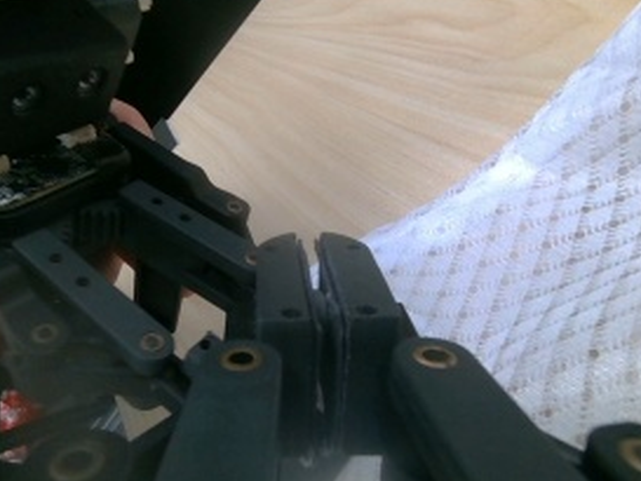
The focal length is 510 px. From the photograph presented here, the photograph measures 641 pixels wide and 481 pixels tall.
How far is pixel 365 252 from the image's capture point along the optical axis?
9.9 cm

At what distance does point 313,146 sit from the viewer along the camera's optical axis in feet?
0.828

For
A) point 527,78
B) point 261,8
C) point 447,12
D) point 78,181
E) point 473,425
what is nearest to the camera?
point 473,425

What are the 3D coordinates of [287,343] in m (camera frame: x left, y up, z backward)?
(0.005, -0.015, -0.076)

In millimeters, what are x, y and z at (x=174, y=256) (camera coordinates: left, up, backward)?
(42, -5, -143)

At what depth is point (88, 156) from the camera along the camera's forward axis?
0.138 metres

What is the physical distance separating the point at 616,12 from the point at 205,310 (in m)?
0.202

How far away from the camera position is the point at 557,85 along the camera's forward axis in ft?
0.609

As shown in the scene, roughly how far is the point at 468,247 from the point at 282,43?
0.205 m

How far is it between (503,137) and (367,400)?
0.139m

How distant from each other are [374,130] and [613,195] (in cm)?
10.8

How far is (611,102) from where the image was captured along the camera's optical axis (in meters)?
0.142

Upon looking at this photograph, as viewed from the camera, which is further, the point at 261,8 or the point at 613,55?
the point at 261,8

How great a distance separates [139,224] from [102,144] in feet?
0.089

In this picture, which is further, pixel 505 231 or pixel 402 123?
pixel 402 123

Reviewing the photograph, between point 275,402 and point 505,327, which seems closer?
point 275,402

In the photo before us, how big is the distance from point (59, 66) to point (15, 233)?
0.137 feet

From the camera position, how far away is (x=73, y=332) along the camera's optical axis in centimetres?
10.6

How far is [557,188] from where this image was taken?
0.159 m

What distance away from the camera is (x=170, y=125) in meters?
0.366

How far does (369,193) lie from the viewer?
0.708ft

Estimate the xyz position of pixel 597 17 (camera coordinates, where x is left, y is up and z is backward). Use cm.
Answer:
(-9.6, 7.8, -18.9)

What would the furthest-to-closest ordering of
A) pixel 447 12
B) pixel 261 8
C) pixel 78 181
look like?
pixel 261 8 → pixel 447 12 → pixel 78 181
